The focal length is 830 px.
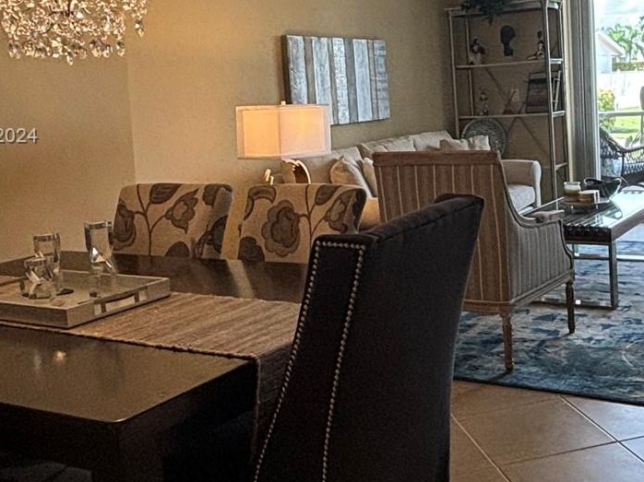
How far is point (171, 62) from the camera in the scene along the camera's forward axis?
4.78 metres

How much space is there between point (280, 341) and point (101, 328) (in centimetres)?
49

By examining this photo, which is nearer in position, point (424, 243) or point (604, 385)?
point (424, 243)

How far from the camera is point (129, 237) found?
128 inches

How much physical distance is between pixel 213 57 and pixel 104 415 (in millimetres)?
3790

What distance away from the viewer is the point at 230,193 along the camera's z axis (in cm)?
311

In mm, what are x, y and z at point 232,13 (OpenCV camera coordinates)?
(-544, -1403, 5176)

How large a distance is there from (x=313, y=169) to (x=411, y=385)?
12.2 feet

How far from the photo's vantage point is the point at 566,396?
11.1ft

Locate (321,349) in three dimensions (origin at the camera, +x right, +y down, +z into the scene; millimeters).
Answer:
(6, 195, 1587)

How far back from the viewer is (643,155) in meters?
6.91

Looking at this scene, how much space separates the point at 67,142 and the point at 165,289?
2156 mm

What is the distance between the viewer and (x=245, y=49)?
17.4 feet

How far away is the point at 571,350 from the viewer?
3.89m

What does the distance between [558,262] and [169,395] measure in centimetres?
288

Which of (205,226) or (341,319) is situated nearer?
(341,319)

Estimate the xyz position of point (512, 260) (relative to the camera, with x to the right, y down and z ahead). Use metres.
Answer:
(0.85, 0.09, 3.69)

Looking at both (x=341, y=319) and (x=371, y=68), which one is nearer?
(x=341, y=319)

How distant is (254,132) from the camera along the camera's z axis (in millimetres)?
4107

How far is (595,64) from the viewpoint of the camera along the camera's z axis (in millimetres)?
7084

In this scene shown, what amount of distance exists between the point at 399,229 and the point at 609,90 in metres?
6.19

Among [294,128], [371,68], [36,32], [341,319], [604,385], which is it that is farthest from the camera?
[371,68]

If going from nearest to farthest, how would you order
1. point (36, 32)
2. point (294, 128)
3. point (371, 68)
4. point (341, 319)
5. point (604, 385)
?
point (341, 319), point (36, 32), point (604, 385), point (294, 128), point (371, 68)
